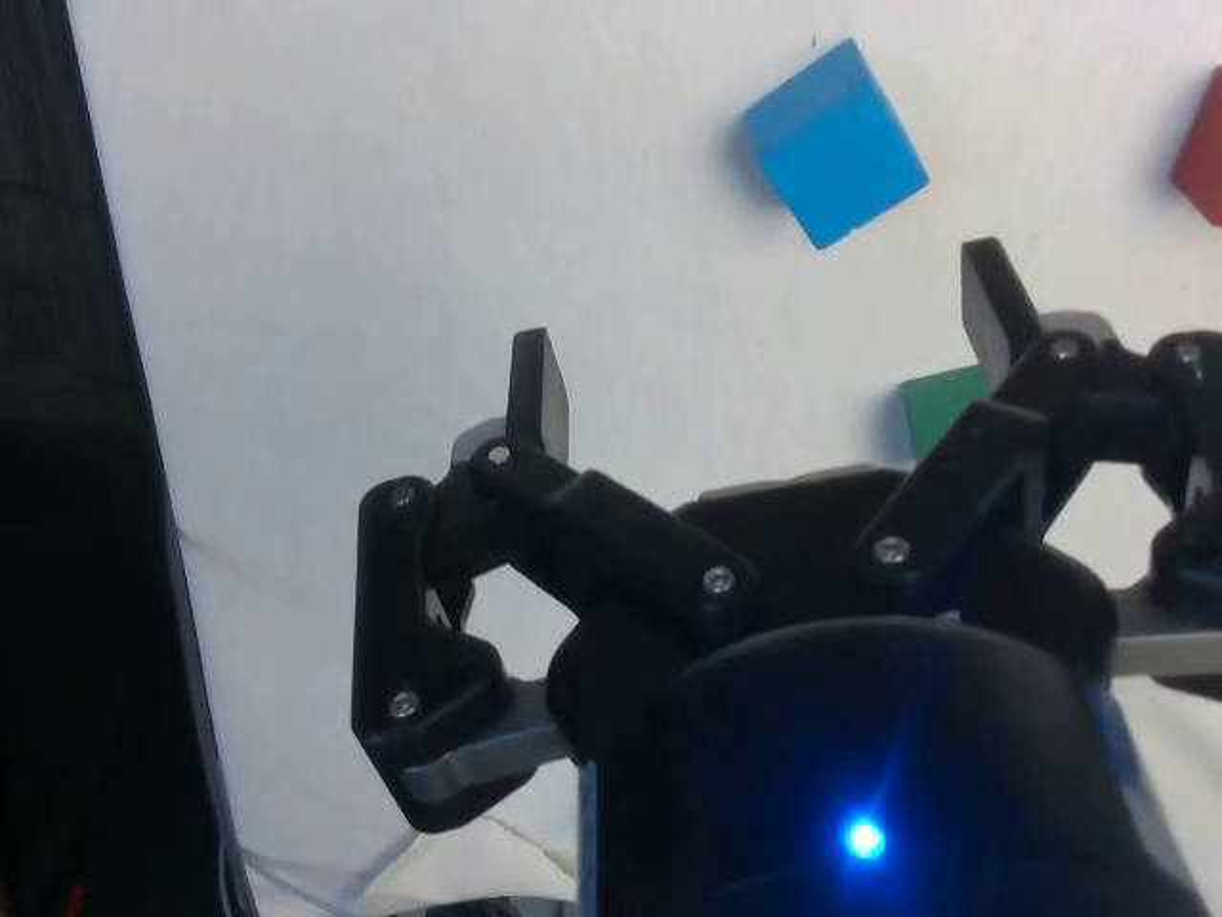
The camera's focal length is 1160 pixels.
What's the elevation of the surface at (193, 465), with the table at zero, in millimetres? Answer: roughly 0 mm
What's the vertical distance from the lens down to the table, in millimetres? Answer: roughly 477 mm
